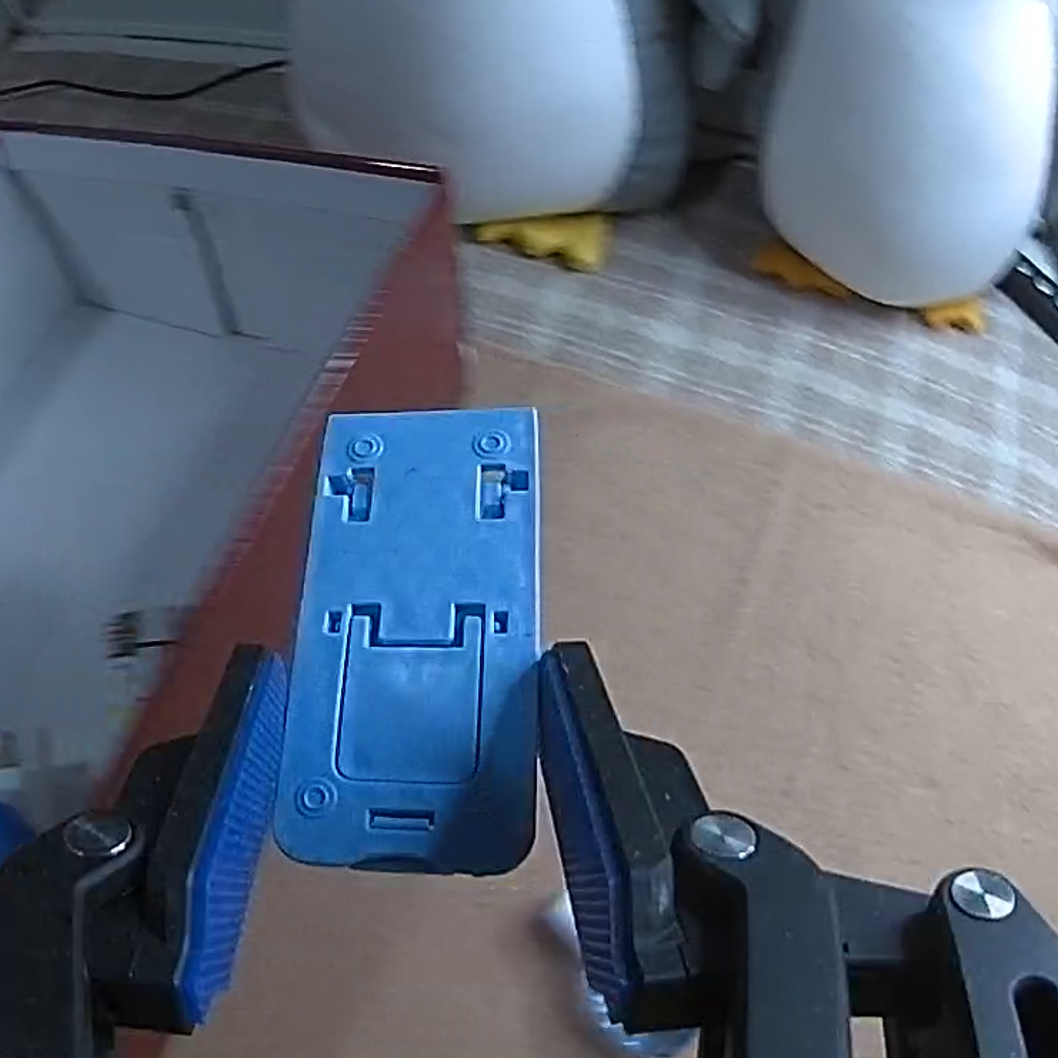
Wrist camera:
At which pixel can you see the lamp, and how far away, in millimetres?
lamp not visible
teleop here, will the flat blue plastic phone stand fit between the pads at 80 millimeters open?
yes
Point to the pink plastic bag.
not in view
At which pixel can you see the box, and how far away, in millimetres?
<62, 366>, 355 millimeters
